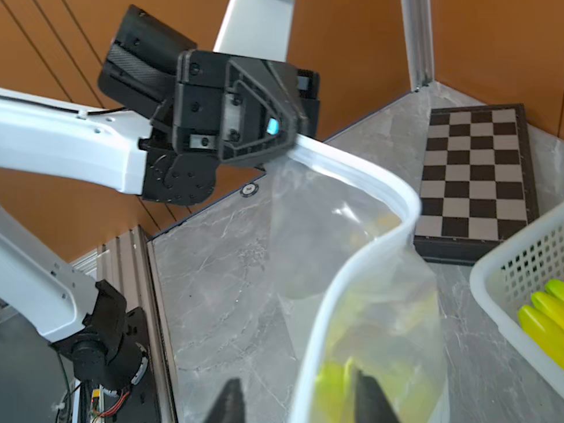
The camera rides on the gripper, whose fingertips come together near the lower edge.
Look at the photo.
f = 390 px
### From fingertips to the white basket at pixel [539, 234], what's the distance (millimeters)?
around 429 millimeters

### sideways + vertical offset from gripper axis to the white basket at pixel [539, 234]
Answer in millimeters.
right: 263 millimeters / down: 159 millimeters

